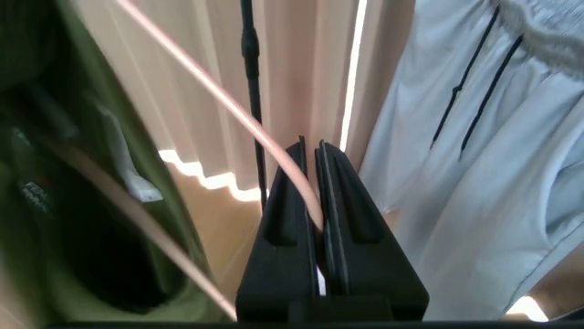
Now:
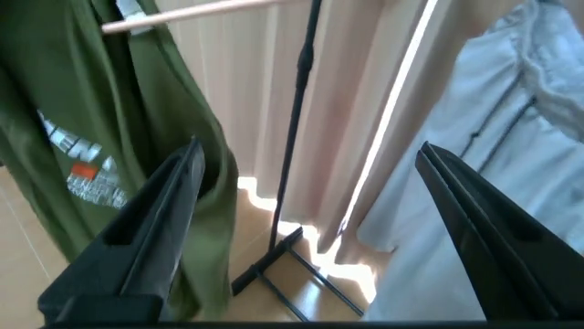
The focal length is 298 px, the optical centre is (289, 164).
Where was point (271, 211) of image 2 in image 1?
[258, 200]
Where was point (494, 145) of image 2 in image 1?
[483, 97]
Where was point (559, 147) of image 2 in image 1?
[565, 91]
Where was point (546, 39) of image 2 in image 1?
out of view
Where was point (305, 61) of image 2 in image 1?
[249, 48]
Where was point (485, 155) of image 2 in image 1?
[473, 110]
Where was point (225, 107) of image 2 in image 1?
[178, 111]
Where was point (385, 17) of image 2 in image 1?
out of view
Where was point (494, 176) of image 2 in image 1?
[490, 131]
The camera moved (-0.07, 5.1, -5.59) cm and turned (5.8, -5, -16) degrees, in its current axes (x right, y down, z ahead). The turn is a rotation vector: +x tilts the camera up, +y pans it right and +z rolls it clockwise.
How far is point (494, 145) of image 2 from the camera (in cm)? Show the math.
Match in image 1: (483, 97)
Lens distortion: small
Without the rotation = (483, 97) rotated by (-5.8, 5, 16) degrees = (528, 187)
Shift in y = 187 - 145 = 42 px
Pixels from centre = 187 - 164 = 23 px
Depth = (focal length * move down - pixels from centre * move ahead) / shift = (298 * 5.1 - 23 * (-5.59)) / 42 = (1519.8 - (-128.57)) / 42 = 1648.37 / 42 = 39.2 cm
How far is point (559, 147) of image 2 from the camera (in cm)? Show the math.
Match in image 1: (565, 91)
Lens distortion: small
Without the rotation = (565, 91) rotated by (-5.8, 5, 16) degrees = (622, 205)
Shift in x = 622 - 559 = 63 px
Pixels from centre = 622 - 289 = 333 px
Depth = (focal length * move right - pixels from centre * move ahead) / shift = (298 * (-0.07) - 333 * (-5.59)) / 63 = (-20.86 - (-1861.47)) / 63 = 1840.61 / 63 = 29.2 cm
